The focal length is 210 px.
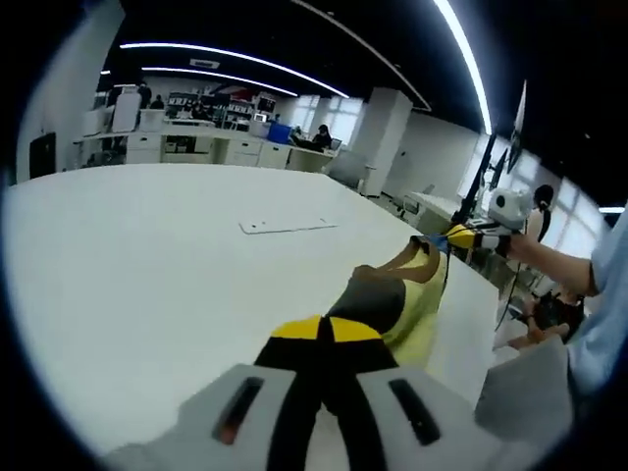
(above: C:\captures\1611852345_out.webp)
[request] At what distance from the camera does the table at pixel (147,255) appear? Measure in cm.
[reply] ~28 centimetres
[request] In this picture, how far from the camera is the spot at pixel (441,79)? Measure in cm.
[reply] ~247 centimetres
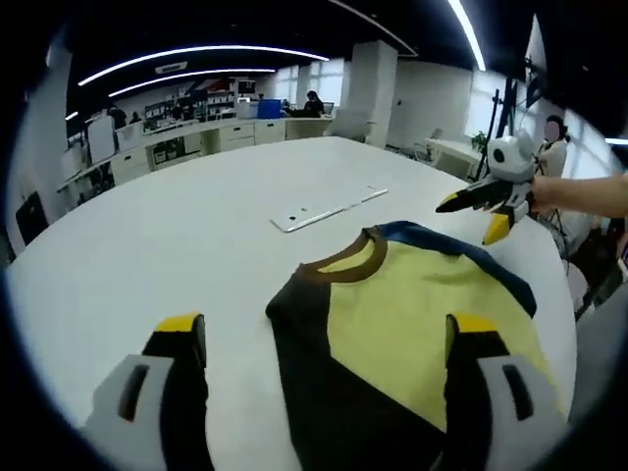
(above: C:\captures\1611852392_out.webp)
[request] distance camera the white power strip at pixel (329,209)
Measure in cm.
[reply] ~38 centimetres
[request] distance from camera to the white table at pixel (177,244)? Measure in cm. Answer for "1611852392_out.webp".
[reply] ~27 centimetres
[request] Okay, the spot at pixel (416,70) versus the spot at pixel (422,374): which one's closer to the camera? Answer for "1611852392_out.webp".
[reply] the spot at pixel (422,374)
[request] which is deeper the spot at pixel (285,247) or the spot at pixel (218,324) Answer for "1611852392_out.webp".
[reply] the spot at pixel (285,247)
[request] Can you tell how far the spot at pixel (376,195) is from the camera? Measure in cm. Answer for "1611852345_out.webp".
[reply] ~455 centimetres
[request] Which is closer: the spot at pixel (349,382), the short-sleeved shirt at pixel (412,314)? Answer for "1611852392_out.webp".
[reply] the spot at pixel (349,382)
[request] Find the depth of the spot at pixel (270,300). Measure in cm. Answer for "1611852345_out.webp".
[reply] ~31 centimetres
